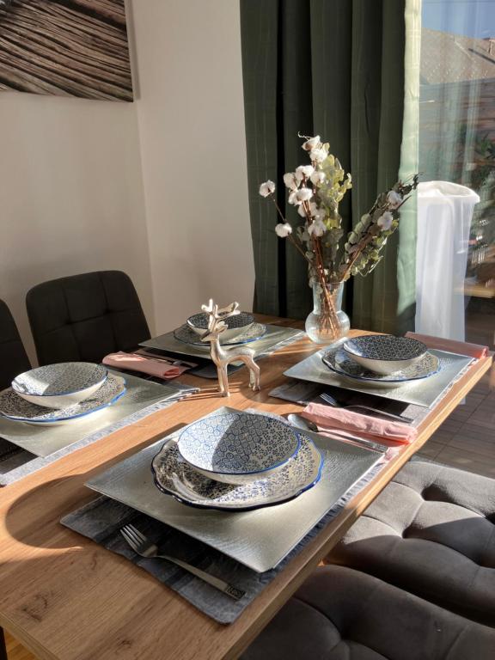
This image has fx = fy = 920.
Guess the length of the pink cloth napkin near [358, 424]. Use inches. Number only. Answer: 7.9
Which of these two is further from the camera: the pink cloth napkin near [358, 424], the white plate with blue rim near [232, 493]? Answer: pink cloth napkin
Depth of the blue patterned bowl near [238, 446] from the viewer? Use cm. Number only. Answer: 146.3
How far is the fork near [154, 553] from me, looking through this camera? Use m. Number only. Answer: 1.276
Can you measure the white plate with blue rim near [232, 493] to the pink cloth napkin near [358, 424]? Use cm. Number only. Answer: 33.6
